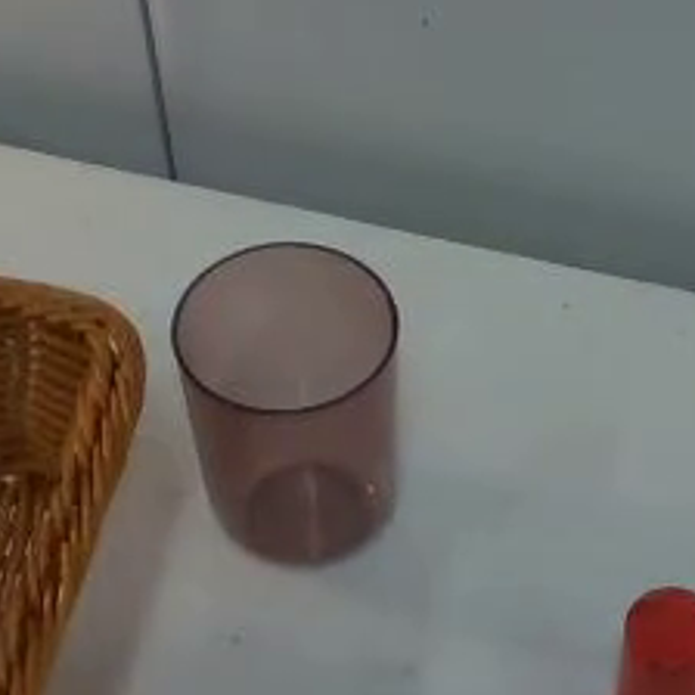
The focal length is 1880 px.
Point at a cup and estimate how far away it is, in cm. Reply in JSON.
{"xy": [283, 333], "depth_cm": 62.3}
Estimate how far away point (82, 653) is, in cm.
62.3
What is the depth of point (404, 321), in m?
0.721
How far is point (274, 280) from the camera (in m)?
0.609
